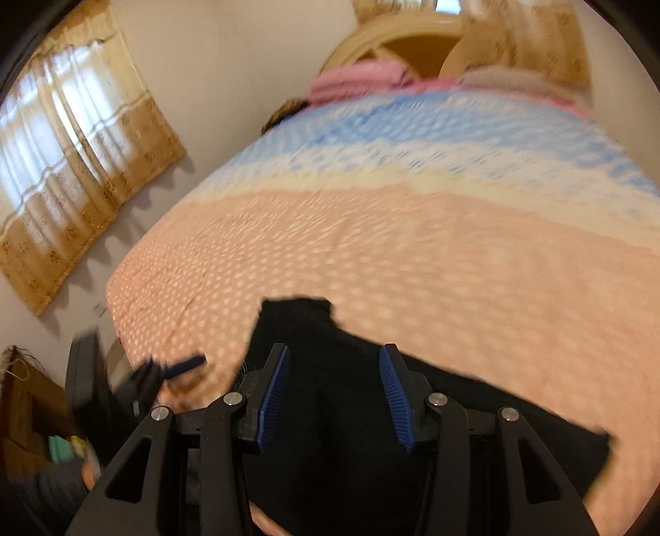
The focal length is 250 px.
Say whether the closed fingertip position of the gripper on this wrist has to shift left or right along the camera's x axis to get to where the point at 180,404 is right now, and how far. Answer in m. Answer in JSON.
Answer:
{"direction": "left", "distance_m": 0.169}

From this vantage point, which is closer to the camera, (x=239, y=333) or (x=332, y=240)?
(x=239, y=333)

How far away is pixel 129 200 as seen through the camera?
3.812 ft

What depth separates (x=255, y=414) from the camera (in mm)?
65

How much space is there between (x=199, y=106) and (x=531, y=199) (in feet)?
6.653

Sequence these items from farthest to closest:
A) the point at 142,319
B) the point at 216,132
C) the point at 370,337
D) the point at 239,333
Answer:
the point at 216,132 → the point at 142,319 → the point at 239,333 → the point at 370,337

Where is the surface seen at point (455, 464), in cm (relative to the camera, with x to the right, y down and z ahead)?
(2.9, 4.2, 4.3)

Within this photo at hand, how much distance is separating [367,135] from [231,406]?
683 millimetres

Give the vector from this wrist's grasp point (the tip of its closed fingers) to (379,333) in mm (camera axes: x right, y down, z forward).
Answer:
(37, 4, 74)

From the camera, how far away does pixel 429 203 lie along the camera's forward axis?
309 mm

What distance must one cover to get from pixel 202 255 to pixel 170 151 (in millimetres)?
1440

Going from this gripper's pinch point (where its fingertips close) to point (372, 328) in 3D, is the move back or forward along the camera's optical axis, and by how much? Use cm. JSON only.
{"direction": "forward", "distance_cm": 7.8}

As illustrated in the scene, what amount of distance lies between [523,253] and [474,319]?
108 mm

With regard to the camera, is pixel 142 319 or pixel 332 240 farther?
pixel 142 319

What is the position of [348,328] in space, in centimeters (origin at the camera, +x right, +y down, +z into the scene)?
(1.4, 3.8, 21.6)

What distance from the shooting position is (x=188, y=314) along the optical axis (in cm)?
32.4

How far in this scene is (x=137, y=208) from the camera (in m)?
1.229

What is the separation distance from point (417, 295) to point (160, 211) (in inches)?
69.94

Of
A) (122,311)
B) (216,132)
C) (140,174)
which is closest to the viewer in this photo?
(122,311)

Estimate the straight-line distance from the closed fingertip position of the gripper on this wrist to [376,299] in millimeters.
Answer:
108

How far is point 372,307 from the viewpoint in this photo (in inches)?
8.77

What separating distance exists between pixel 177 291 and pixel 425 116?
77.0 cm

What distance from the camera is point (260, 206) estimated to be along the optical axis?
475 mm

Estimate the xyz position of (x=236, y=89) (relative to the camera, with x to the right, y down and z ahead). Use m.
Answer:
(-0.786, -1.584, 1.506)

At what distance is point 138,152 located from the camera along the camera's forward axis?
1.084 m

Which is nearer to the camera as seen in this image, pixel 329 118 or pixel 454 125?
pixel 454 125

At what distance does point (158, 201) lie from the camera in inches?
53.13
